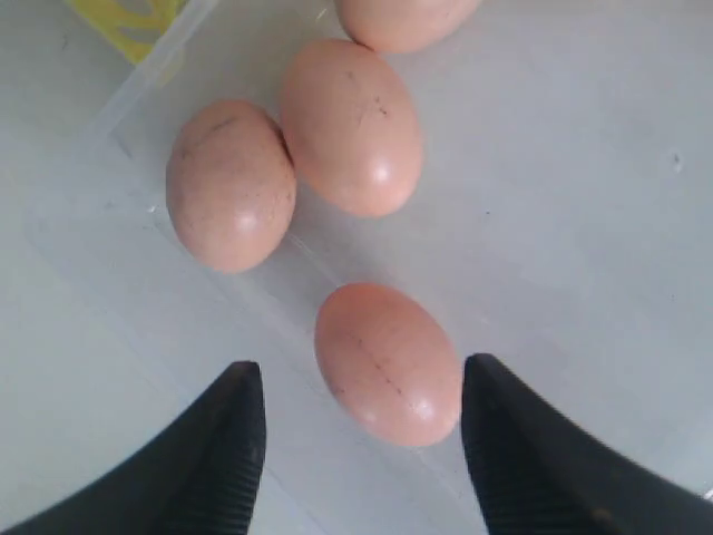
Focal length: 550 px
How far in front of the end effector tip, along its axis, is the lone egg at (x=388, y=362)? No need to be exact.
Approximately 0.04 meters
